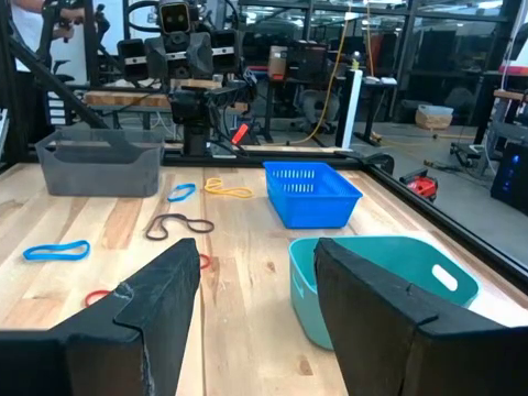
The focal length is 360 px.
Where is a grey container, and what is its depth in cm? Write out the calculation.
Pixel: (101, 163)
Endpoints: (39, 161), (159, 163)
Span in pixels = √((159 − 39)² + (163 − 161)²) = 120 px
True span ≈ 18.2 cm
Depth = focal length × true span / span in pixels = 360 × 18.2 / 120 = 54.6 cm
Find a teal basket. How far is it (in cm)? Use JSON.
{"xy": [404, 254], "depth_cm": 37.5}
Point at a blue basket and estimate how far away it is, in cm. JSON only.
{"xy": [314, 198], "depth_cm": 47.9}
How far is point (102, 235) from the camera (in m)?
0.463
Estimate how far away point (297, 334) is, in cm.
31.9
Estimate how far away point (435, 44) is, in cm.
432.2
